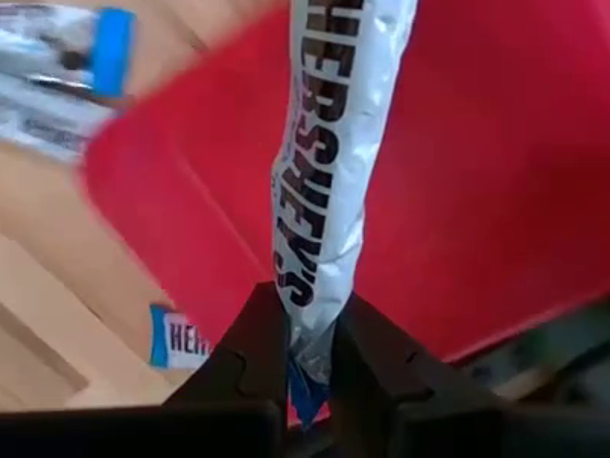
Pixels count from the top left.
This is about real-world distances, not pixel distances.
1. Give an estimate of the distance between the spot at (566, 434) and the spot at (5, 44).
21.1 cm
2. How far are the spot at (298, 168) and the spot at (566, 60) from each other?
16.4 cm
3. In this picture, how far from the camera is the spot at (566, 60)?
19.5 cm
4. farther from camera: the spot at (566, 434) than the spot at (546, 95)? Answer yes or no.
no
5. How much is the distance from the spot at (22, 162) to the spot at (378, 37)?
20.5 cm
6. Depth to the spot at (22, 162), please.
21.5 cm
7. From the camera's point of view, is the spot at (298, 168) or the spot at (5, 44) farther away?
the spot at (5, 44)
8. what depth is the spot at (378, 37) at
6.4 cm
